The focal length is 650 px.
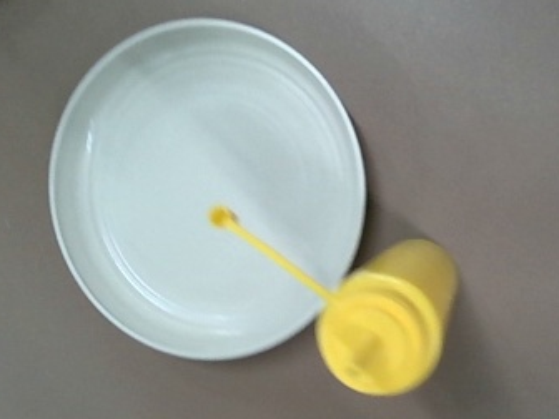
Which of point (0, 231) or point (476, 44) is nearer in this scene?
point (476, 44)

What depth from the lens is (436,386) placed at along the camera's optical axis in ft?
1.215

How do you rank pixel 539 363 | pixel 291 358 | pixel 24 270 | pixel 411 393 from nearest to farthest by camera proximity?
pixel 539 363
pixel 411 393
pixel 291 358
pixel 24 270

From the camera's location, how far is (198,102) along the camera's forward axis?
1.320 ft

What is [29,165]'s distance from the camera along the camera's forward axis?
453mm

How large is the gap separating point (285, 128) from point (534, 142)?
0.144 meters

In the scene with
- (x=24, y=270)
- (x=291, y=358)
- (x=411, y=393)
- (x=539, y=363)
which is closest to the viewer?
(x=539, y=363)

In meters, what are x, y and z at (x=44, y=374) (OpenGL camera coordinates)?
(-0.160, -0.114, -0.458)

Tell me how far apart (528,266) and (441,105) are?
0.343 ft

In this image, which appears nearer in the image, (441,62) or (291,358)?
(441,62)

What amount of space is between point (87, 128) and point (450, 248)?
0.233 meters

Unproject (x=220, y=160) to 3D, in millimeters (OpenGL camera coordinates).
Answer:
(-35, 30, -402)

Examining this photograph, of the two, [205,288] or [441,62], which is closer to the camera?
[441,62]

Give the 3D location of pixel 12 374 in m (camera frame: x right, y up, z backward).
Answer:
(-0.184, -0.116, -0.467)

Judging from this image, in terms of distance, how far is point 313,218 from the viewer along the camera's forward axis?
381 mm

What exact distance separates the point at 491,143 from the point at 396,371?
0.587 ft

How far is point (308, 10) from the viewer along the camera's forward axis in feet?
1.267

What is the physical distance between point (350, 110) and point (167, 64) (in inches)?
4.48

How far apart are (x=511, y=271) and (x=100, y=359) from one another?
0.900ft

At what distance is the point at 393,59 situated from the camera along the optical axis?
37.2 cm

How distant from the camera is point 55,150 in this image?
0.413 meters

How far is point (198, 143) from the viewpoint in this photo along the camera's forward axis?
1.329 ft

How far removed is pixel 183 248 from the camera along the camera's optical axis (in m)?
0.412
